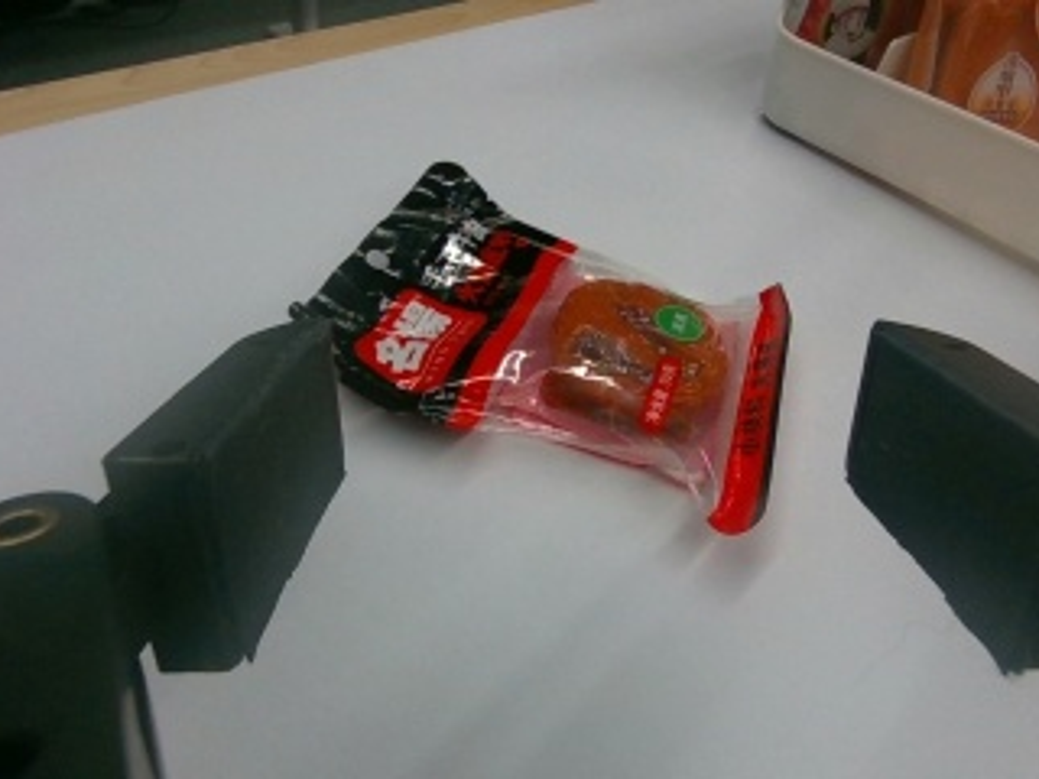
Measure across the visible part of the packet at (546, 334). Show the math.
Actual span ≈ 15.1 cm
Edges: (348, 259), (779, 422)
Span in pixels = √((779 - 348)² + (422 - 259)²) = 461 px
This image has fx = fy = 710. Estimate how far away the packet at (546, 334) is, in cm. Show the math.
Depth = focal length × actual span / span in pixels = 710 × 15.1 / 461 = 23.3 cm
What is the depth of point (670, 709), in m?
0.170
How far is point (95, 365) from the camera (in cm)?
21.3
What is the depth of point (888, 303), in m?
0.298
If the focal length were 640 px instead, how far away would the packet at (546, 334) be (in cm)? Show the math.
Depth = focal length × actual span / span in pixels = 640 × 15.1 / 461 = 21.0 cm
